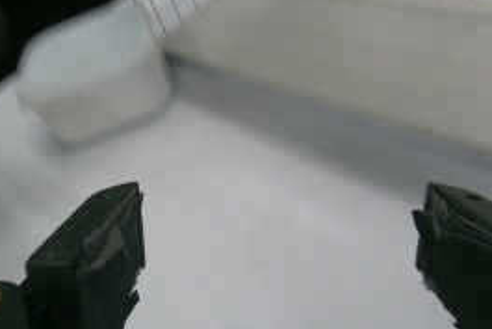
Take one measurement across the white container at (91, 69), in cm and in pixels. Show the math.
Actual size ≈ 12.0 cm
Opposite edges: (22, 101), (158, 47)
Size in the image = √((158 - 22)² + (101 - 47)²) = 146 px
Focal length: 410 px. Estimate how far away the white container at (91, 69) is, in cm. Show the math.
Distance = focal length × actual size / size in the image = 410 × 12.0 / 146 = 33.7 cm
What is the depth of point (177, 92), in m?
0.383
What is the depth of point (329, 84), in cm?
31.1
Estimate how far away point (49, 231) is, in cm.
31.6
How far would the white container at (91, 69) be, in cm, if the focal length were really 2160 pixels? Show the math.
Distance = focal length × actual size / size in the image = 2160 × 12.0 / 146 = 177.5 cm
